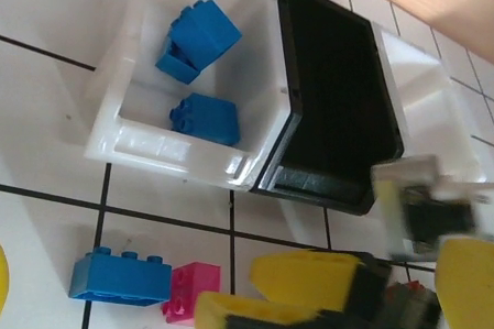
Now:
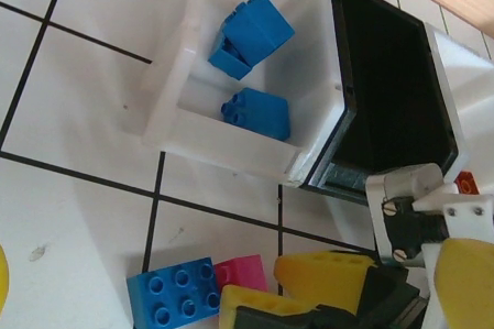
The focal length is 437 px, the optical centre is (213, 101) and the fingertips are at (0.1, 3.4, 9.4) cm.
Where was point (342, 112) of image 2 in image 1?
[288, 116]
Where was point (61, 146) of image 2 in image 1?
out of view
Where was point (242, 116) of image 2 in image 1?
[189, 122]
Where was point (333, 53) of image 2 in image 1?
[279, 56]
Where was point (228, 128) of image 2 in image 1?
[174, 135]
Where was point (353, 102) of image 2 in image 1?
[299, 105]
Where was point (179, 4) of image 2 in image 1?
[121, 11]
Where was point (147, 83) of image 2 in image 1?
[91, 91]
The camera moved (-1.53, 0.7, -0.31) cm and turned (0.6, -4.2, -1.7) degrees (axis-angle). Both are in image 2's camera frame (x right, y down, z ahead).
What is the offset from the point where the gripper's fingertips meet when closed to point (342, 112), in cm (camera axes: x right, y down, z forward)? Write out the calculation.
Same point in image 1: (288, 116)
Lens distortion: small
With the camera's turn undone = (288, 116) rotated by (-0.6, 4.2, 1.7) degrees = (321, 124)
Parallax in x = 321 − 342 = -21 px
Pixels from centre = 321 − 213 = 108 px
Depth = (focal length × move right − pixels from centre × move ahead) ÷ parallax = (437 × (-1.53) − 108 × (-0.31)) ÷ (-21) = (-668.61 − (-33.48)) ÷ (-21) = -635.13 ÷ (-21) = 30.2 cm
Right of the camera = (x − centre x) × depth ÷ focal length = (342 − 213) × 30.2 ÷ 437 = 8.9 cm
Down from the camera = (y − centre y) × depth ÷ focal length = (112 − 101) × 30.2 ÷ 437 = 0.8 cm
From the fingertips = (right, down, depth) − fingertips = (8.9, 0.8, 30.2) − (0.1, 3.4, 9.4) = (8.8, -2.6, 20.8) cm
Is that point where the fingertips would close? no
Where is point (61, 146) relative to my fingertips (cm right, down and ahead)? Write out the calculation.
Same point in image 1: out of view, so can't triangulate
Estimated depth ≈ 26.6 cm
Right of the camera = (x − centre x) × depth ÷ focal length = (61 − 213) × 26.6 ÷ 437 = -9.3 cm
Down from the camera = (y − centre y) × depth ÷ focal length = (146 − 101) × 26.6 ÷ 437 = 2.7 cm
From the fingertips = (right, down, depth) − fingertips = (-9.3, 2.7, 26.6) − (0.1, 3.4, 9.4) = (-9.4, -0.7, 17.2) cm
Is that point where the fingertips would close? no
